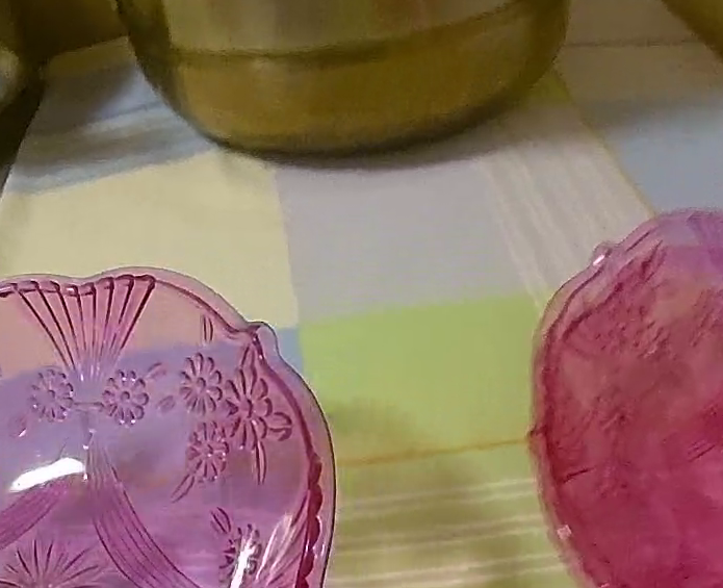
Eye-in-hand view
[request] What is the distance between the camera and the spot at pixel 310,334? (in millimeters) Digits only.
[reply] 326
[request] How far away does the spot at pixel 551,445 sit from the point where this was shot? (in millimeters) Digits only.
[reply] 220
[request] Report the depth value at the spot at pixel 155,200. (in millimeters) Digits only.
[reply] 411
